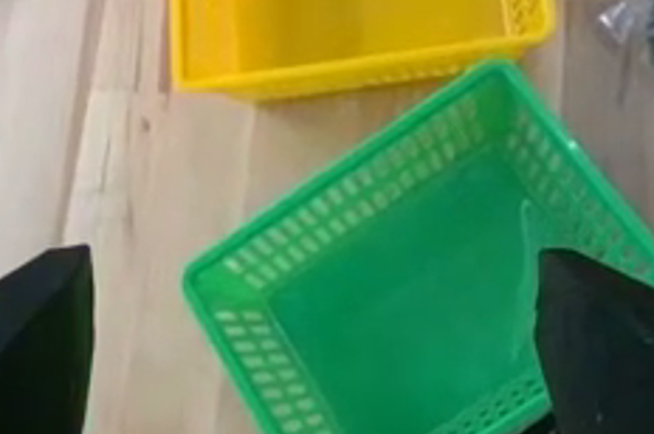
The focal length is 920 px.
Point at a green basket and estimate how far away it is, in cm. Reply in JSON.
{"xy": [412, 308], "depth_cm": 37.9}
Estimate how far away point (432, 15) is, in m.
0.411
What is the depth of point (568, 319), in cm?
9.9
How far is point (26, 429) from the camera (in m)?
0.084
